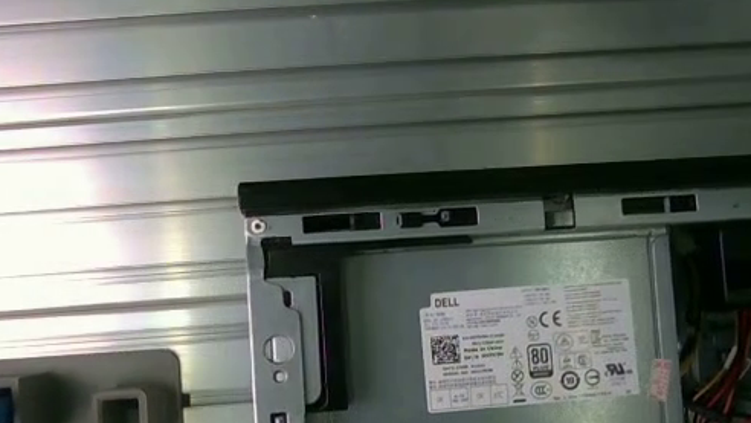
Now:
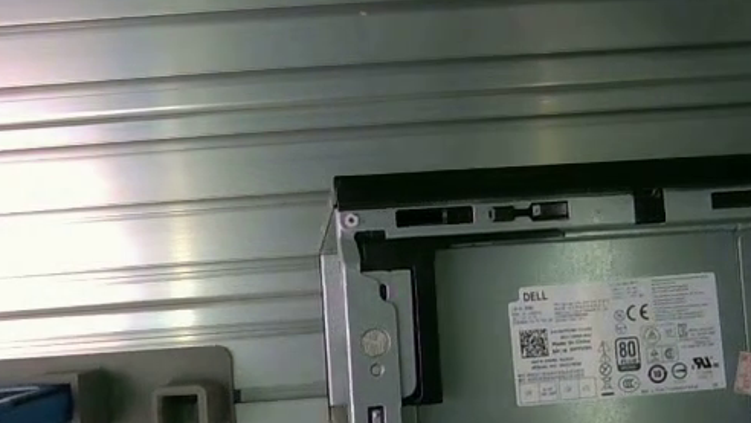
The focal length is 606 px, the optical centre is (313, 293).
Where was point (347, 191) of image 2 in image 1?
[253, 197]
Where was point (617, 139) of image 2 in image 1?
[567, 142]
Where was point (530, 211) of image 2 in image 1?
[438, 217]
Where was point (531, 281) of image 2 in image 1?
[443, 287]
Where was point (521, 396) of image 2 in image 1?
[432, 402]
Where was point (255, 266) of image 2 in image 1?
[203, 269]
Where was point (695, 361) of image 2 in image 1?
[608, 367]
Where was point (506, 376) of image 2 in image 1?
[416, 382]
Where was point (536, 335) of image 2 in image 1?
[448, 341]
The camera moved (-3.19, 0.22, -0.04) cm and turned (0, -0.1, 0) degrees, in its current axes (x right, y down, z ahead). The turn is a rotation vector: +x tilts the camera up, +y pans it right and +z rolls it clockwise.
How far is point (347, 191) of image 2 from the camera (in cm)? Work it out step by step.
Match in image 1: (253, 197)
Lens distortion: small
Corrected for the turn = (253, 197) rotated by (0, 0.1, 0) degrees = (254, 197)
Disparity in x = 254 − 347 = -93 px
Pixels from centre = 254 − 313 = -59 px
Depth = (focal length × move right − pixels from centre × move ahead) ÷ disparity = (606 × (-3.19) − (-59) × (-0.04)) ÷ (-93) = (-1933.14 − 2.36) ÷ (-93) = -1935.5 ÷ (-93) = 20.8 cm
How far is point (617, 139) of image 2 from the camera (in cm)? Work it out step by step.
Match in image 1: (567, 142)
Lens distortion: small
Corrected for the turn = (567, 142) rotated by (0, 0.1, 0) degrees = (568, 142)
Disparity in x = 568 − 617 = -49 px
Pixels from centre = 568 − 313 = 255 px
Depth = (focal length × move right − pixels from centre × move ahead) ÷ disparity = (606 × (-3.19) − 255 × (-0.04)) ÷ (-49) = (-1933.14 − (-10.2)) ÷ (-49) = -1922.94 ÷ (-49) = 39.2 cm
